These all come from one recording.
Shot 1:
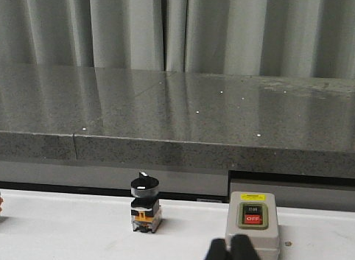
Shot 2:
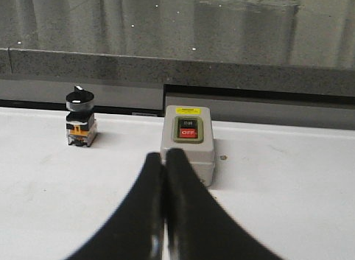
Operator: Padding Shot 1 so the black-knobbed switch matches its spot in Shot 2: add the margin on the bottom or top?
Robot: bottom
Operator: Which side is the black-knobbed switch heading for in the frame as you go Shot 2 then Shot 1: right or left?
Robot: right
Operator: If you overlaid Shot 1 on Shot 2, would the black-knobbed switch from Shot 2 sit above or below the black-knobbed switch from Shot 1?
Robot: above
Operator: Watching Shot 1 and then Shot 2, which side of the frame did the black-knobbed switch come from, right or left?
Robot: right
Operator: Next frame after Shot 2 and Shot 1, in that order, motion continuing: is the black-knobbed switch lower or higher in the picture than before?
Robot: lower
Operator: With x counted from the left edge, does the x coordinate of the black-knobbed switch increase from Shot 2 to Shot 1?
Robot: yes
